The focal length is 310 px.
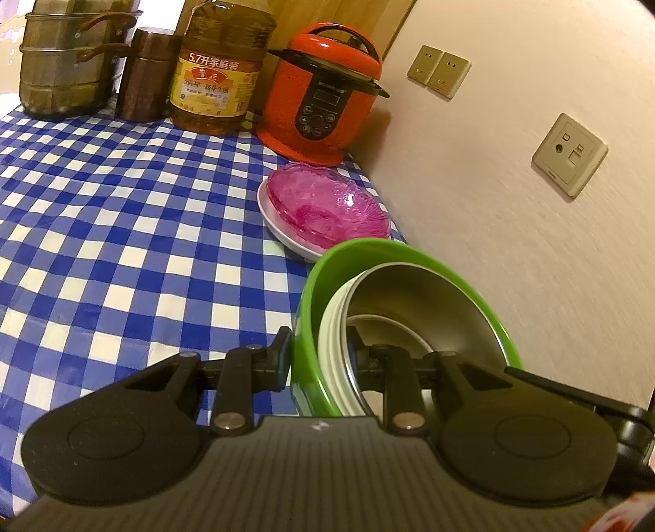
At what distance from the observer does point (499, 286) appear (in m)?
0.360

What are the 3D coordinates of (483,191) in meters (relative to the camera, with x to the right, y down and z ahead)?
(0.243, -0.100, 0.398)

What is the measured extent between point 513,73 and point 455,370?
48.2cm

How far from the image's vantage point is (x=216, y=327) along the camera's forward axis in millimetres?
274

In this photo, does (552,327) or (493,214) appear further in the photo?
(493,214)

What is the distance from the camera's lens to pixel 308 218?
1.458 feet

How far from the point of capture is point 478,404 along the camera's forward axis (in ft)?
0.200

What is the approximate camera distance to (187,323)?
26.3 cm

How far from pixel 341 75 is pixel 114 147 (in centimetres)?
41.9

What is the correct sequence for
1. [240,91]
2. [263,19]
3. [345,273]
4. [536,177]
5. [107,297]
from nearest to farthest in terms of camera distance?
[345,273], [107,297], [536,177], [263,19], [240,91]

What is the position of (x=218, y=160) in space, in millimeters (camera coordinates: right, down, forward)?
(-176, -171, 493)

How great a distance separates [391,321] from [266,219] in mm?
229

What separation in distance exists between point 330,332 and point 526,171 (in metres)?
0.377

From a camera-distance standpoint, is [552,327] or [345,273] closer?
[345,273]

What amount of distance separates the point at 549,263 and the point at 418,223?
26.3 cm

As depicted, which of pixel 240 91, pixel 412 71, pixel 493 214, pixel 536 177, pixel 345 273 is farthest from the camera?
pixel 412 71

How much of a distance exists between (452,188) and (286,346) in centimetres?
43.6

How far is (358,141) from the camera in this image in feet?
2.432

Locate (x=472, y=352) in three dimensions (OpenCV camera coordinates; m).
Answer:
(0.094, 0.058, 0.165)

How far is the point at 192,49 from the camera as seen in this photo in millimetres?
418

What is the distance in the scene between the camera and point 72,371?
178 millimetres

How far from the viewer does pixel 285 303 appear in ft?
1.082

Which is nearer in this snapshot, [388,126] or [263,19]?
[263,19]
